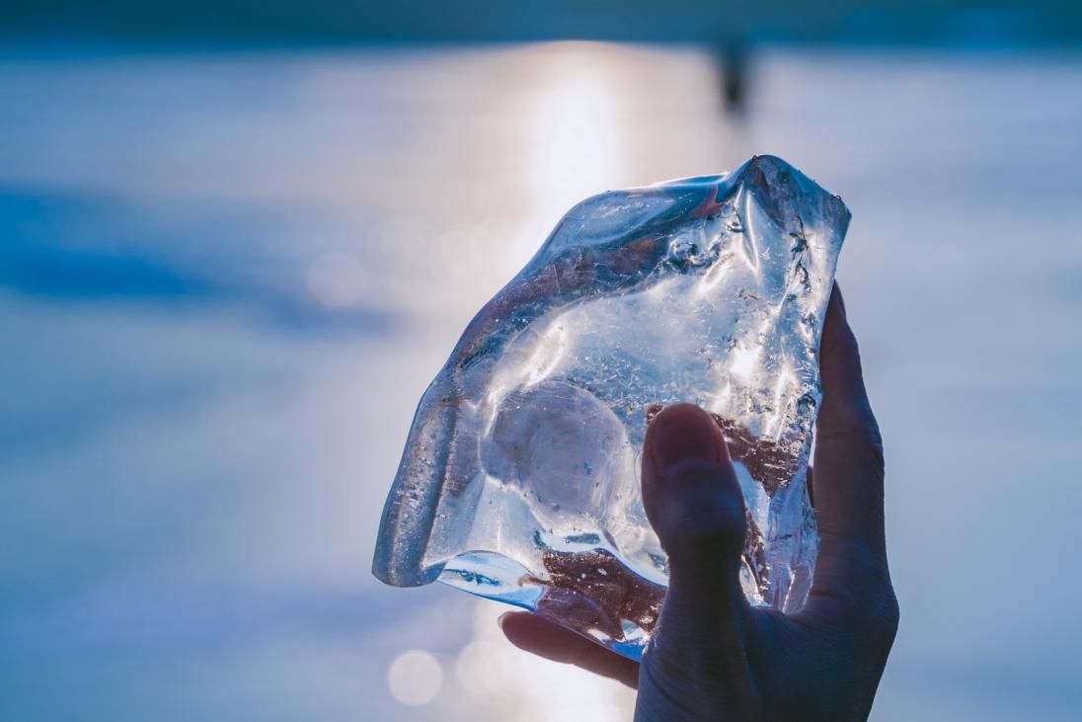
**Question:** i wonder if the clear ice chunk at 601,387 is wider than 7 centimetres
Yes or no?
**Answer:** Yes

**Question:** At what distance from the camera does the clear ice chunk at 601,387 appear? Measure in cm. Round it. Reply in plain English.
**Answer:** I'd estimate 45 centimetres.

